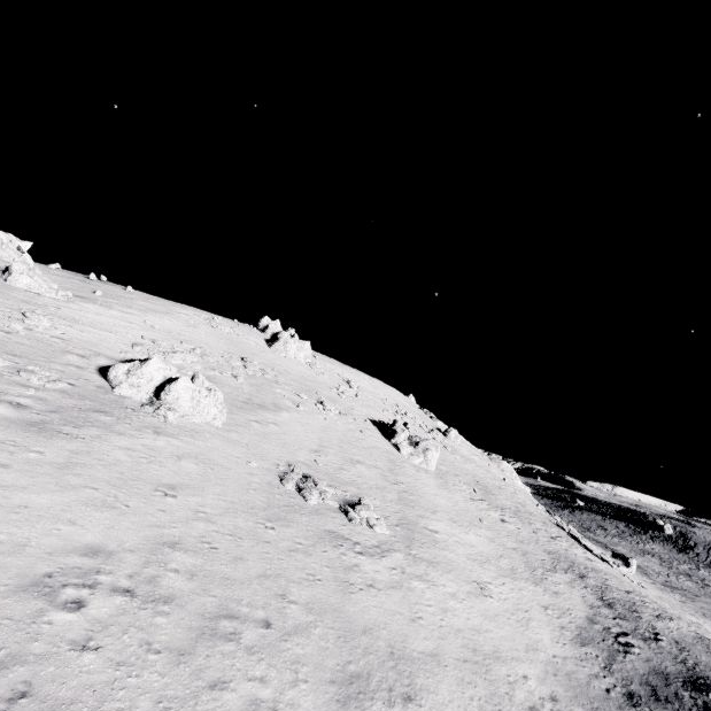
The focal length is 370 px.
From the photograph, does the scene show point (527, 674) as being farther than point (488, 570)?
No

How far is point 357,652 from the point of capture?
1183cm

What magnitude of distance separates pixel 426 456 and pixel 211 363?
23.0 meters

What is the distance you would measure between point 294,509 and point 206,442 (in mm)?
6427

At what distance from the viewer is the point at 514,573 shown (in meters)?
23.7

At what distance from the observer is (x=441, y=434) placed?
64463 millimetres

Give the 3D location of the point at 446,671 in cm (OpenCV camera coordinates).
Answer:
(321, 1121, 1286)

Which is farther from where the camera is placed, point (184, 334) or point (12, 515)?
point (184, 334)

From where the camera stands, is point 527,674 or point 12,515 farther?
point 527,674

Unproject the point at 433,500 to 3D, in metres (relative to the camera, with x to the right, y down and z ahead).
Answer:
(6.39, 11.92, 29.89)

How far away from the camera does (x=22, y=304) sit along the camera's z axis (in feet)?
91.2

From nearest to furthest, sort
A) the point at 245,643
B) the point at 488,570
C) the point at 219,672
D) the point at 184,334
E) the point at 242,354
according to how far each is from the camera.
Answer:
1. the point at 219,672
2. the point at 245,643
3. the point at 488,570
4. the point at 184,334
5. the point at 242,354

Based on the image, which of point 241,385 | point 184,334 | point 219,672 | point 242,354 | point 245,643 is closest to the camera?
point 219,672

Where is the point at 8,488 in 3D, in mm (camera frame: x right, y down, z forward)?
(-11100, 4301, 11775)

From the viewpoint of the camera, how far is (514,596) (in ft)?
68.1

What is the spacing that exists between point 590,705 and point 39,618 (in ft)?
63.2

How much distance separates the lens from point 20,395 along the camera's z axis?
17.1 m

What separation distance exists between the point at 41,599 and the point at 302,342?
44566 millimetres

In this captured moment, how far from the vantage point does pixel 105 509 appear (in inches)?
503

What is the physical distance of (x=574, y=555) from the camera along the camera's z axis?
3197cm

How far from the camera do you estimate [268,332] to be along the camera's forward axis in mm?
53915

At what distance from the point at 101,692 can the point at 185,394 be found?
627 inches

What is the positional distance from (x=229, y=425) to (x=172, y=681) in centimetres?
1654
